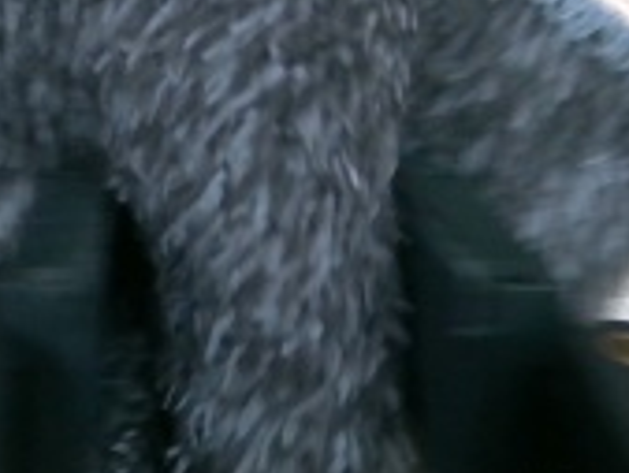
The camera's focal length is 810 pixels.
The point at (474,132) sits 102 mm from the camera.
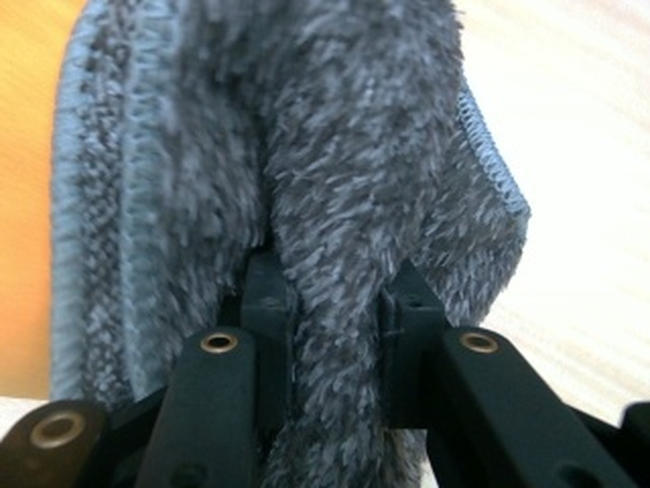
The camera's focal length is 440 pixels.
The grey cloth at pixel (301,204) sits 78 mm from the camera.
